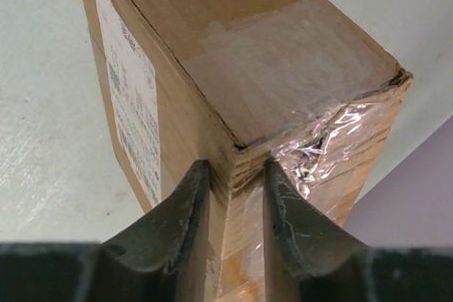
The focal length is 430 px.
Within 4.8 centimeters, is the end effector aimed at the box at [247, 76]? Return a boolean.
true
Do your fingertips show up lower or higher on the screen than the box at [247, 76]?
The fingertips are lower in the photo.
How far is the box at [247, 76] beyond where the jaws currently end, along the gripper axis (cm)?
The axial distance from the jaws to the box at [247, 76] is 1.9 centimeters.
